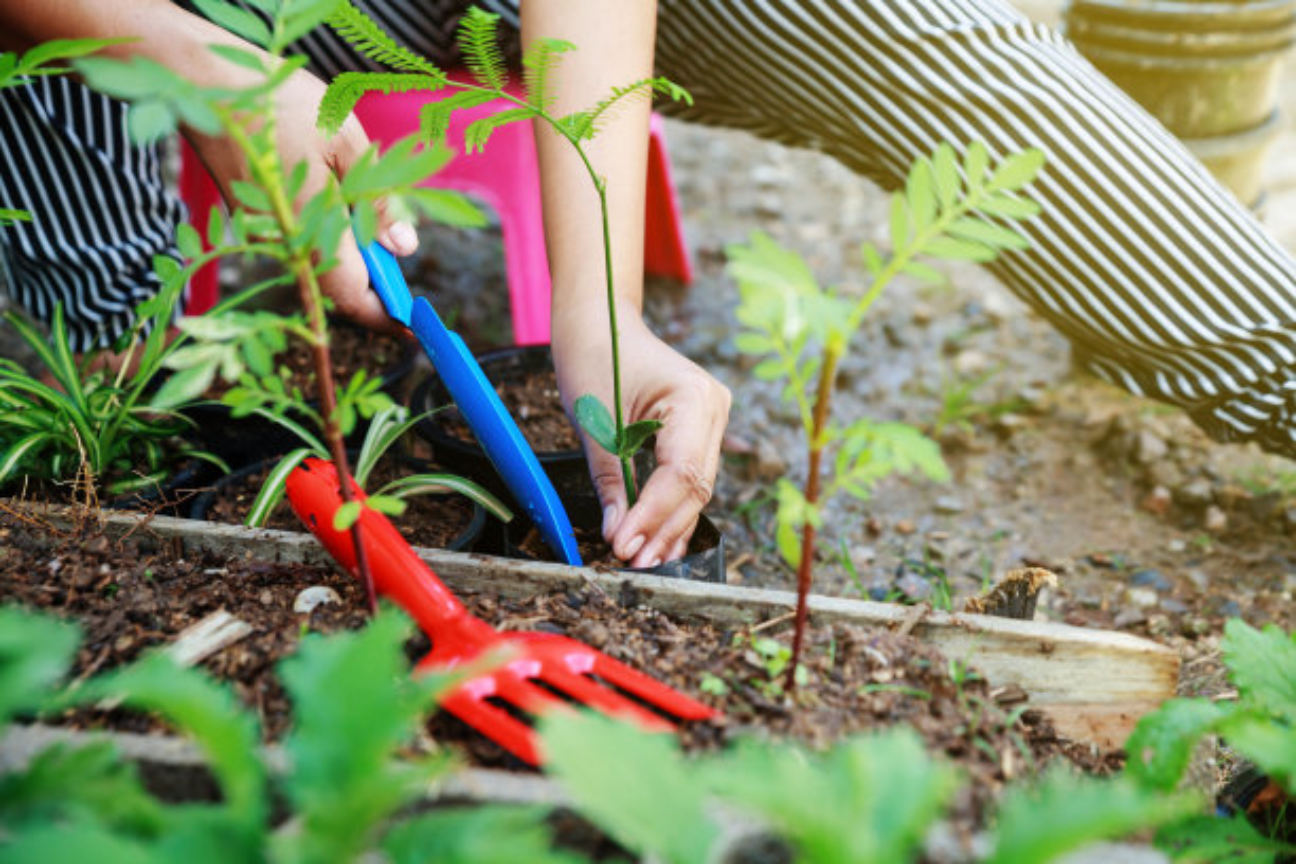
how far is it the garden tool @ 473,640 to the wooden plank @ 985,644
Use inches. Number only.
9.3

Along whichever side is longest, how long is the garden tool @ 473,640 in inches? Number only.
7.8

How far off is the blue garden trowel @ 475,403 from whoever took this picture in inches? Number only.
32.6

